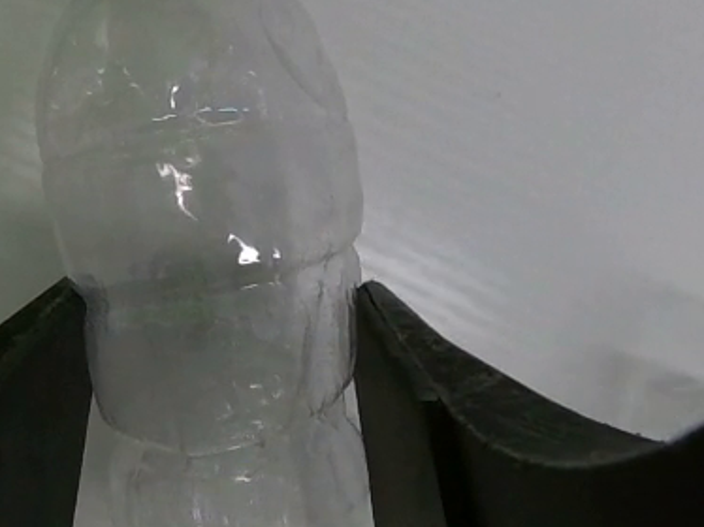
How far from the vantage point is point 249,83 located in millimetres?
136

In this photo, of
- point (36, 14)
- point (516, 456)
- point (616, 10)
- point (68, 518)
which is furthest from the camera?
point (616, 10)

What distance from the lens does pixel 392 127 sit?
7.61 inches

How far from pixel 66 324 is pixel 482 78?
0.132m

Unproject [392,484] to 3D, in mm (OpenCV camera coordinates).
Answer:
(6, 32, 111)

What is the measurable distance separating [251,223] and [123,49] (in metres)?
0.040

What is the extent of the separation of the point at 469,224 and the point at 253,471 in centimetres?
9.1

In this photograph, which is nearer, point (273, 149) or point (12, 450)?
point (12, 450)

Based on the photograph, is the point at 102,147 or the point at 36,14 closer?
the point at 102,147

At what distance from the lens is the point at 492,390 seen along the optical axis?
9.3cm

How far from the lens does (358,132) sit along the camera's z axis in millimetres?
190

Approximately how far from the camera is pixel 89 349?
0.437ft

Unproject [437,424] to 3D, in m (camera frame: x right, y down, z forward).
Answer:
(0.009, 0.017, 0.083)

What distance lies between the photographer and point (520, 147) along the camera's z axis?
208 millimetres

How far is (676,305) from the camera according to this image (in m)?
0.230

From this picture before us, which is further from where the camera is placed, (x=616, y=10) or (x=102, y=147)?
(x=616, y=10)

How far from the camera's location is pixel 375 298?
13.6cm

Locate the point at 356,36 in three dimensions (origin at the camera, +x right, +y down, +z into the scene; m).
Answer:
(0.001, -0.058, 0.188)

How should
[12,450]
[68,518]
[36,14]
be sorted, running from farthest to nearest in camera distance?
[36,14] > [68,518] > [12,450]

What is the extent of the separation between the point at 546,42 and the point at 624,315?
3.19 inches

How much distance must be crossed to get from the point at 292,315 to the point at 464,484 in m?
0.073

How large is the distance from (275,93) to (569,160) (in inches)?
4.13

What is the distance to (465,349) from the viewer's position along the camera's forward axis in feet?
0.675
